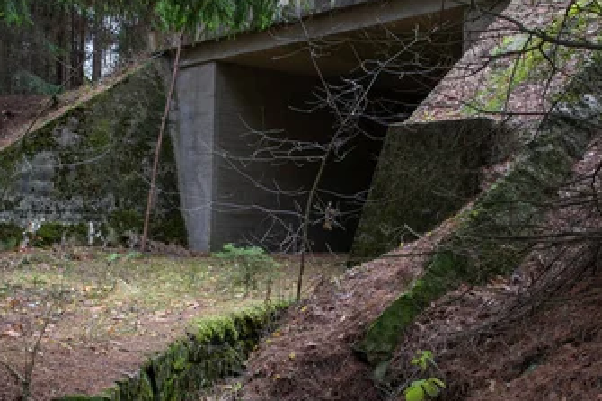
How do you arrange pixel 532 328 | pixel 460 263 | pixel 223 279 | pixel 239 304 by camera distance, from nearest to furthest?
pixel 532 328
pixel 460 263
pixel 239 304
pixel 223 279

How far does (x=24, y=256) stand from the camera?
455 inches

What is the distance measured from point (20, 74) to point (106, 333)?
38.0 feet

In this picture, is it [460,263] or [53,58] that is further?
[53,58]

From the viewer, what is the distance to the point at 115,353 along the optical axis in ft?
21.1

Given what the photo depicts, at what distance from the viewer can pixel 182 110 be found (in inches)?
568

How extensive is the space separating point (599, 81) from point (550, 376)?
13.3 feet

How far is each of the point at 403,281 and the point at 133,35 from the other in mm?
4263

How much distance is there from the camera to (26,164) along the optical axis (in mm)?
12664

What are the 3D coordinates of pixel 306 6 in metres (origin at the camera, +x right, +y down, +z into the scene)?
(0.05, -2.61, 10.95)

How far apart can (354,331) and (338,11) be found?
6.85 m

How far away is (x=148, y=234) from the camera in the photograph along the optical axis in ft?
45.7

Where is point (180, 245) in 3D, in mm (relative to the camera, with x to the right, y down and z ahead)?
(-2185, 813, 14122)

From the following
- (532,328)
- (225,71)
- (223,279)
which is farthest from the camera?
(225,71)

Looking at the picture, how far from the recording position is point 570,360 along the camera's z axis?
4.15 metres

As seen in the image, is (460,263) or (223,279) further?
(223,279)

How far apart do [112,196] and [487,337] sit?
32.3 feet

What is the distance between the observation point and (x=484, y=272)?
5587 millimetres

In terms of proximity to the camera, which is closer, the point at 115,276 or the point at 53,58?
the point at 115,276

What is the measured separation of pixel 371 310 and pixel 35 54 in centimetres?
1593

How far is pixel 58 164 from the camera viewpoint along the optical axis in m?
13.0

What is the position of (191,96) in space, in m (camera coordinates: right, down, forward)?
(-1.99, -1.88, 14.30)

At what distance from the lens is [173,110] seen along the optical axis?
1455cm
